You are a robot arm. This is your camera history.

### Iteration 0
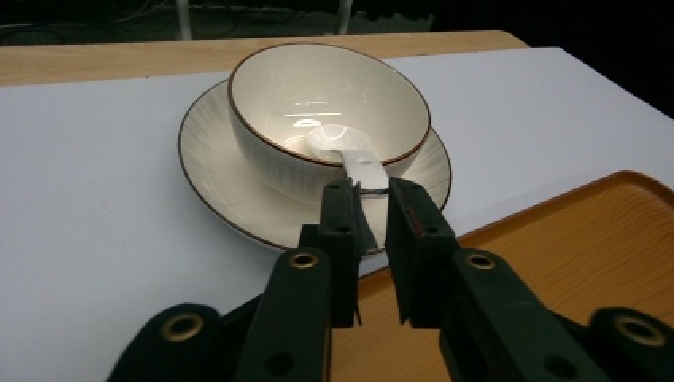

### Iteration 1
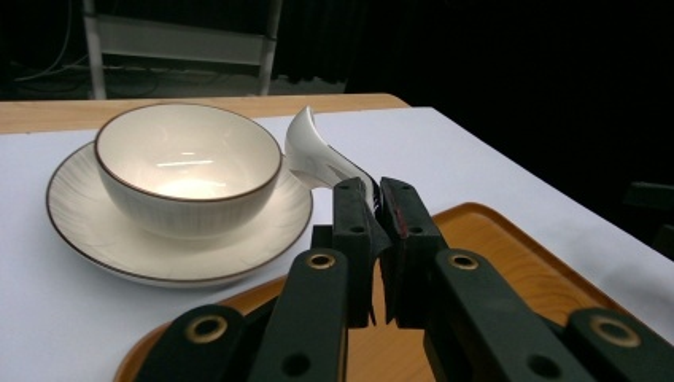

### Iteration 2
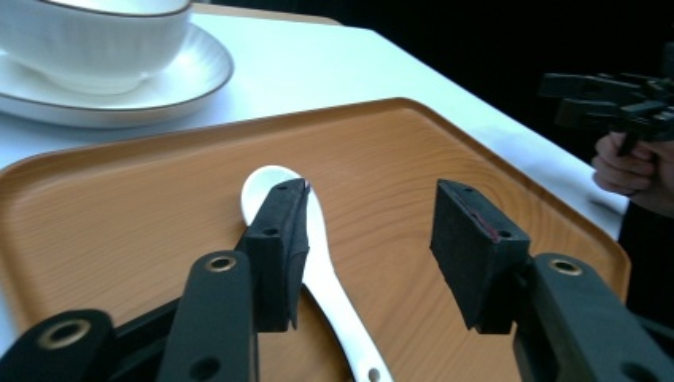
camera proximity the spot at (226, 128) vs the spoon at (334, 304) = spoon at (334, 304)
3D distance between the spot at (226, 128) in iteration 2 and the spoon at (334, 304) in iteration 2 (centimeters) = 17.4
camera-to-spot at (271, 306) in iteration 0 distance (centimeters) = 5.6
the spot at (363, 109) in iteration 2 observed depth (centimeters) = 38.3
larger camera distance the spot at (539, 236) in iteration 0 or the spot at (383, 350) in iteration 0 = spot at (539, 236) in iteration 0
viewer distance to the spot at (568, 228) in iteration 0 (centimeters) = 23.2
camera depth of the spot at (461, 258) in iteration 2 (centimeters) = 8.5
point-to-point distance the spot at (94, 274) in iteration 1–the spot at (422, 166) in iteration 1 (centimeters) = 37.3
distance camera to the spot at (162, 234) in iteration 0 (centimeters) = 18.9
